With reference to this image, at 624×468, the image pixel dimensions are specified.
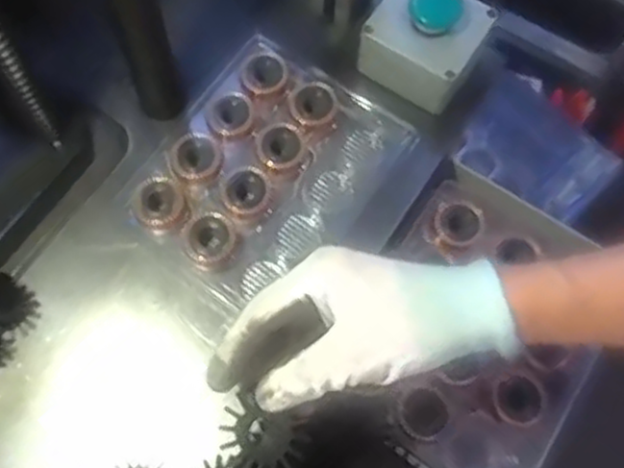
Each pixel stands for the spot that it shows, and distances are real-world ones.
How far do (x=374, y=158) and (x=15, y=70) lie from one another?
0.885 ft

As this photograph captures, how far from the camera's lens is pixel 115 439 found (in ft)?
1.711

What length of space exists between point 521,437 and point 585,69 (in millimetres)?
943

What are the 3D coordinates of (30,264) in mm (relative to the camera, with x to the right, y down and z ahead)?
(-209, 22, 552)

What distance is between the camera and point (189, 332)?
0.547 m

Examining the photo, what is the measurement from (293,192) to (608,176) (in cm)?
48.6

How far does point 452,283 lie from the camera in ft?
1.336

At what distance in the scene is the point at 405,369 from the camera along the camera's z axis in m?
0.398

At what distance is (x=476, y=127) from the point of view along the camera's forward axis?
0.909 meters

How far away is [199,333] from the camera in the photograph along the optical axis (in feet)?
1.794

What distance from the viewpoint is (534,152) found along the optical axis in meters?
0.911

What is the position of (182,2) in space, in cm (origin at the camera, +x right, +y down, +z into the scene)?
(-11.8, -21.1, 66.0)

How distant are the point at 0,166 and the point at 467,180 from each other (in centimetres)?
35.8

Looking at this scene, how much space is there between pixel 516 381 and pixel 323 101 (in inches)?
9.57

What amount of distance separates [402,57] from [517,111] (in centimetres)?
39.7

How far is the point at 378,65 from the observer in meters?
0.574

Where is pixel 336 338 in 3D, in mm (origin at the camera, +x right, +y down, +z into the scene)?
(11, 52, 403)

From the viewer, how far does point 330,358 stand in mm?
403
